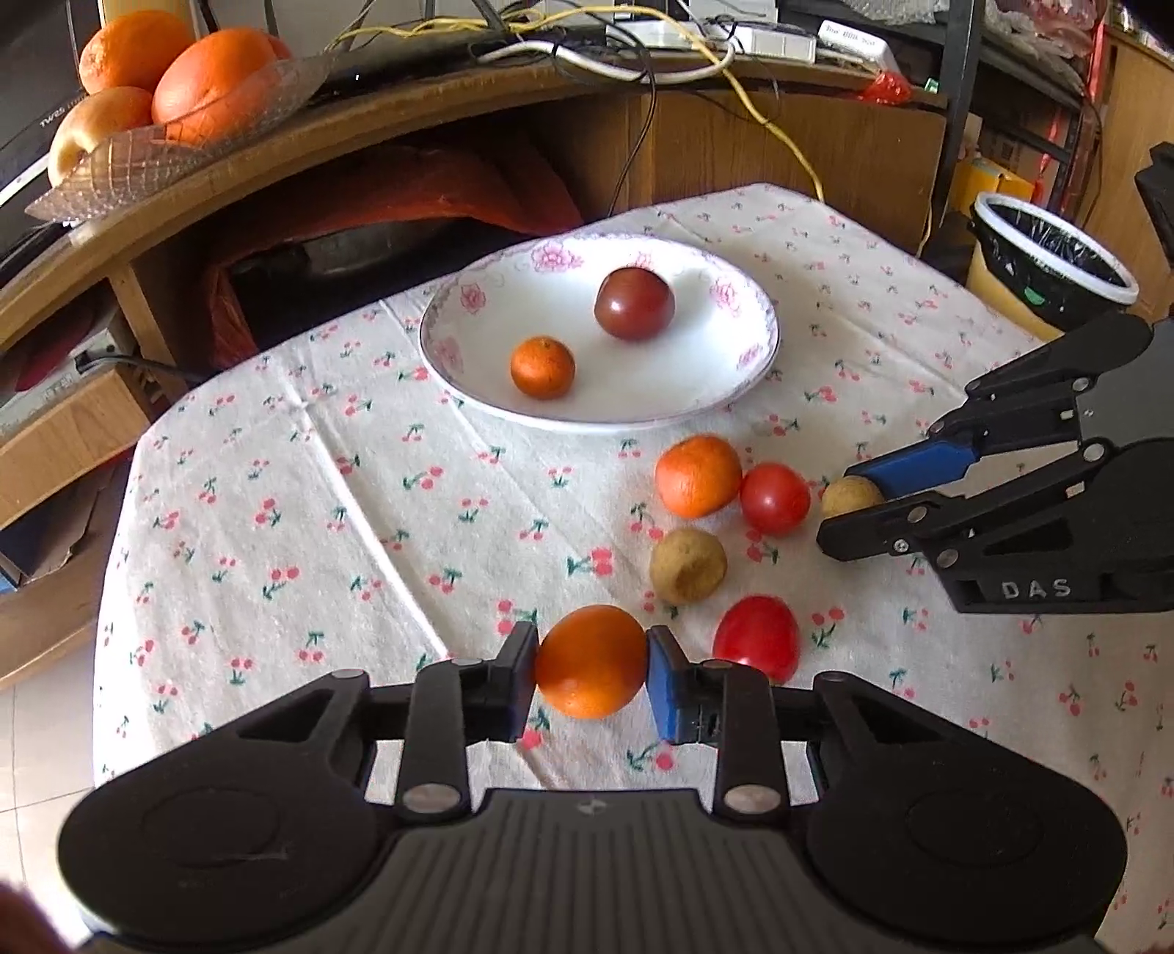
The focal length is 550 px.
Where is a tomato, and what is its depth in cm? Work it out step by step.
Location: (776, 498)
Endpoints: (775, 463), (775, 535)
Size in the image = 535 - 463 = 72 px
Actual size: about 2.7 cm
Depth = focal length * actual size / size in the image = 550 * 2.7 / 72 = 20.6 cm
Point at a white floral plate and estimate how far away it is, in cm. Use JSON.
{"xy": [719, 346], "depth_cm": 27.0}
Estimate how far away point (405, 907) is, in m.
0.04
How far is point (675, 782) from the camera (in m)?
0.15
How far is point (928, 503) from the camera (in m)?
0.15
